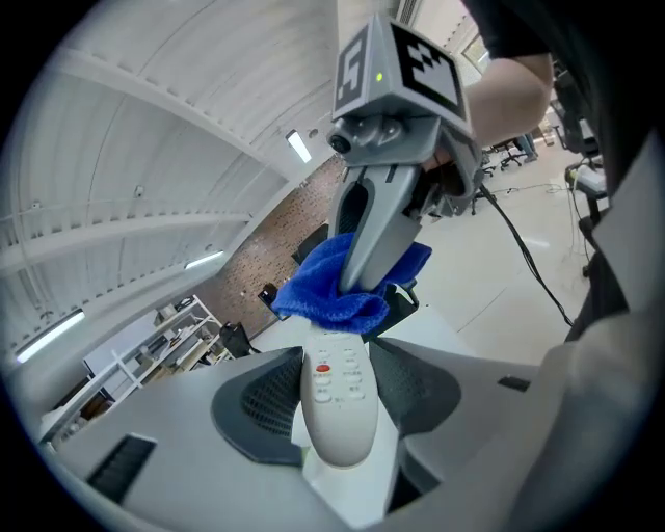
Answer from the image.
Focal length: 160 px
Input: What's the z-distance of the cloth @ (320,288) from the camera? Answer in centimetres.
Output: 12 centimetres
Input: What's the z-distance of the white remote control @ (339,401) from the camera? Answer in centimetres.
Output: 5 centimetres
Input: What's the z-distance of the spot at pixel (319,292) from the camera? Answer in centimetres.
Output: 12 centimetres
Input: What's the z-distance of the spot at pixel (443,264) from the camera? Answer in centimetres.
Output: 158 centimetres
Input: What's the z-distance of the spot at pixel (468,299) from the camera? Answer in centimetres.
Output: 103 centimetres
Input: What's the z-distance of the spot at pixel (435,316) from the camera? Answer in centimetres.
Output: 37 centimetres
